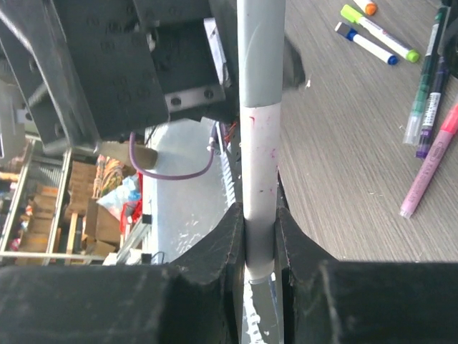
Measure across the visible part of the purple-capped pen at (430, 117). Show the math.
Actual size ≈ 8.6 cm
Opposite edges: (420, 158), (445, 63)
Apparent size = √((445 - 420)² + (158 - 63)²) = 98 px
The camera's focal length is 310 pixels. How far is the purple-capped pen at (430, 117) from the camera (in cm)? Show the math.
Depth = focal length × actual size / apparent size = 310 × 8.6 / 98 = 27.2 cm
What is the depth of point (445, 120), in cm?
25.7
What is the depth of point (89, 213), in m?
3.25
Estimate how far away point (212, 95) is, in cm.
18.2
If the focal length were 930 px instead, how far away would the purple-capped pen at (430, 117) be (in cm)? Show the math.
Depth = focal length × actual size / apparent size = 930 × 8.6 / 98 = 81.6 cm
